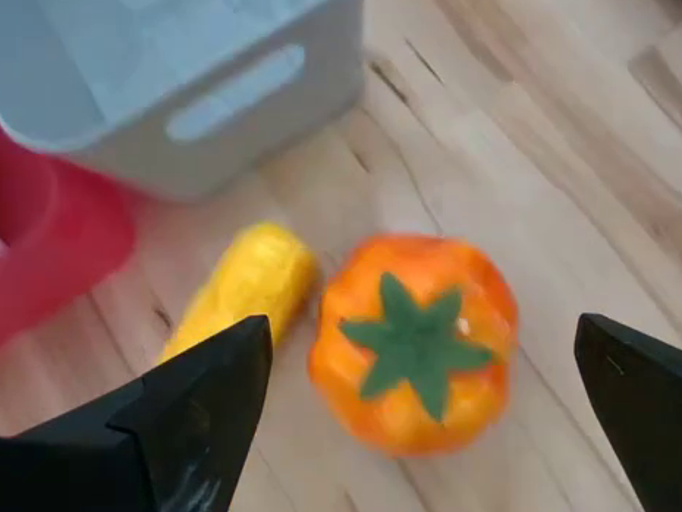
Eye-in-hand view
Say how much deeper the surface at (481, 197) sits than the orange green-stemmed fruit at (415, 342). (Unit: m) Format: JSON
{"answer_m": 0.068}
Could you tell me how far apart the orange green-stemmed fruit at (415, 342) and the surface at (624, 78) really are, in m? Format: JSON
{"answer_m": 0.176}
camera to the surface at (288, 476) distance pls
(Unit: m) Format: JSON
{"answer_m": 0.203}
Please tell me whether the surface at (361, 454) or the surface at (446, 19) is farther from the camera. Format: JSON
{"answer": "surface at (446, 19)"}
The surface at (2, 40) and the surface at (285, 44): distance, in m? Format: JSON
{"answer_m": 0.123}
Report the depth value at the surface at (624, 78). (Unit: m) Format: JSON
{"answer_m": 0.220}
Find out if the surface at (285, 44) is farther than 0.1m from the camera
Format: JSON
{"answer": true}
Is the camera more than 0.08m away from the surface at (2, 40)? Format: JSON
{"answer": true}
